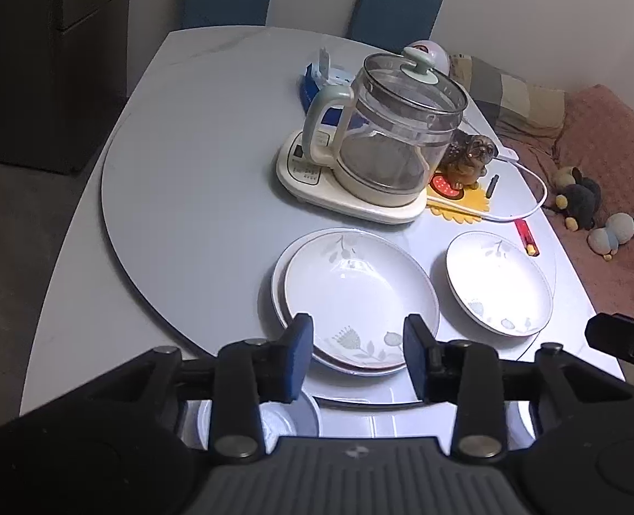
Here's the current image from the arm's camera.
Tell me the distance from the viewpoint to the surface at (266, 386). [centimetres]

10.5 centimetres

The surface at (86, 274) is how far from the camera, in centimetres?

47.1 centimetres

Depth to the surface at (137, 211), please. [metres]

0.528 metres

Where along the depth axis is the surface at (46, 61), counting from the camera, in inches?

43.6 inches

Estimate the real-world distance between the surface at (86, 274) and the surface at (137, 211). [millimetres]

113 millimetres

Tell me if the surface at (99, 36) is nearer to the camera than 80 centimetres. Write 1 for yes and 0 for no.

0

